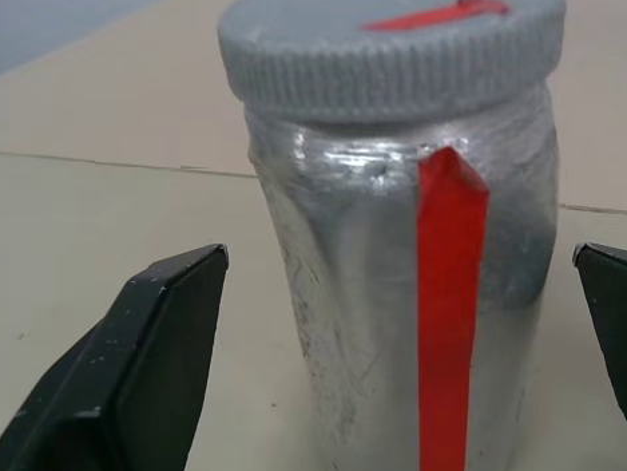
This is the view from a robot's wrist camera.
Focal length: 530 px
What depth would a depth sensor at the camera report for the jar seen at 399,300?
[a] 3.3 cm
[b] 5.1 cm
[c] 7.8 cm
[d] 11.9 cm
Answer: [c] 7.8 cm
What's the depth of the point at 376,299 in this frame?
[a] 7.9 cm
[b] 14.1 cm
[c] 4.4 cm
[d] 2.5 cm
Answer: [a] 7.9 cm
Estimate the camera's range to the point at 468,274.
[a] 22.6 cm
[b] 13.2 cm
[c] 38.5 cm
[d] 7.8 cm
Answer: [d] 7.8 cm
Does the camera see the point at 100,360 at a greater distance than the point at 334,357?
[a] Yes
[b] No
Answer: [b] No
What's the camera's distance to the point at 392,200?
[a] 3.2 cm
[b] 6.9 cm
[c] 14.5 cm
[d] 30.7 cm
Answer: [b] 6.9 cm
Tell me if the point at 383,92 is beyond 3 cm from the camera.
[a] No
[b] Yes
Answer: [b] Yes
